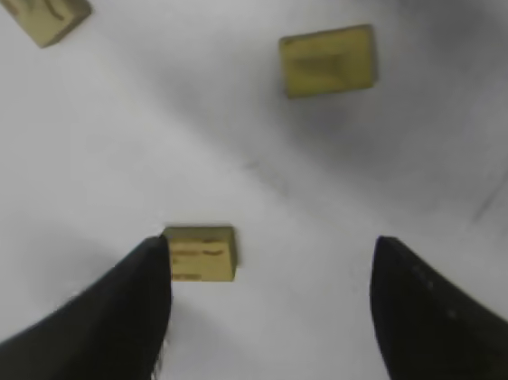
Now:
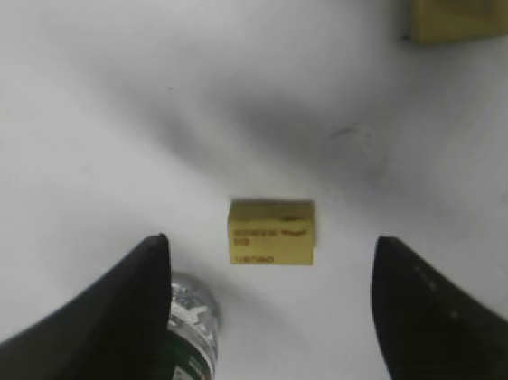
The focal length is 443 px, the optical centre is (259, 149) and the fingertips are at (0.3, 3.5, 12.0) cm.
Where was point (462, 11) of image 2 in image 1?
[315, 71]
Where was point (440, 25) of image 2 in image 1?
[300, 83]
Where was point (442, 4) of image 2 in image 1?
[301, 66]
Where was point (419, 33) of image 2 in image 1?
[289, 90]
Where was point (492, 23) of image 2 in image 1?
[342, 80]
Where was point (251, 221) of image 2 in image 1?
[178, 243]
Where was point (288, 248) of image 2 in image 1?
[211, 266]
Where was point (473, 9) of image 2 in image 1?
[323, 70]
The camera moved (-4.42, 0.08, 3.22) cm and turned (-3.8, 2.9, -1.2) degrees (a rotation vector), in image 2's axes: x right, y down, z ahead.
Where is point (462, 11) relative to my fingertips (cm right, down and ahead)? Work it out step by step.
Same point in image 1: (315, 71)
Lens distortion: small
Without the rotation = (315, 71) rotated by (3.8, -2.9, 1.2) degrees = (295, 42)
Parallax in x = 295 - 462 = -167 px
Pixels from centre = 295 - 259 = 36 px
Depth = (focal length * move right - pixels from centre * move ahead) / parallax = (443 * (-4.42) - 36 * 3.22) / (-167) = (-1958.06 - 115.92) / (-167) = -2073.98 / (-167) = 12.4 cm
Right of the camera = (x - centre x) * depth / focal length = (462 - 259) * 12.4 / 443 = 5.7 cm
Down from the camera = (y - centre y) * depth / focal length = (11 - 149) * 12.4 / 443 = -3.9 cm
Offset = (right, down, depth) - fingertips = (5.7, -3.9, 12.4) - (0.3, 3.5, 12.0) = (5.4, -7.4, 0.4) cm
Would the fingertips close on that exact spot? no
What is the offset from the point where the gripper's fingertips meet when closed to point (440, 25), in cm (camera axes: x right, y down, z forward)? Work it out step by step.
Same point in image 1: (300, 83)
Lens distortion: small
Without the rotation = (300, 83) rotated by (3.8, -2.9, 1.2) degrees = (280, 54)
Parallax in x = 280 - 440 = -160 px
Pixels from centre = 280 - 259 = 21 px
Depth = (focal length * move right - pixels from centre * move ahead) / parallax = (443 * (-4.42) - 21 * 3.22) / (-160) = (-1958.06 - 67.62) / (-160) = -2025.68 / (-160) = 12.7 cm
Right of the camera = (x - centre x) * depth / focal length = (440 - 259) * 12.7 / 443 = 5.2 cm
Down from the camera = (y - centre y) * depth / focal length = (25 - 149) * 12.7 / 443 = -3.6 cm
Offset = (right, down, depth) - fingertips = (5.2, -3.6, 12.7) - (0.3, 3.5, 12.0) = (4.9, -7.1, 0.7) cm
Would the fingertips close on that exact spot? no
